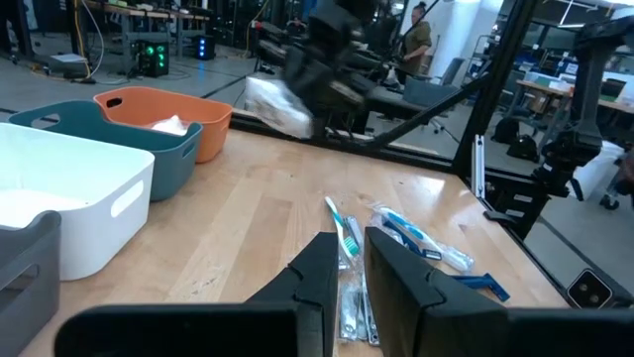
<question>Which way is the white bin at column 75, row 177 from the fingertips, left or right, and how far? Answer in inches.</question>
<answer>left 12.0 in</answer>
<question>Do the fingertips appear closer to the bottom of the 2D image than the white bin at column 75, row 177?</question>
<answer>yes</answer>
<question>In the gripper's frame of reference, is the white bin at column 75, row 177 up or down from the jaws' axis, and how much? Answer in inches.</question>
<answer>down 2.7 in</answer>
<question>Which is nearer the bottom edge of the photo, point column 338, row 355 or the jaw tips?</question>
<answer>point column 338, row 355</answer>
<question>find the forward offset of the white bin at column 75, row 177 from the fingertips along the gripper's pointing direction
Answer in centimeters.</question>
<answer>~26.3 cm</answer>
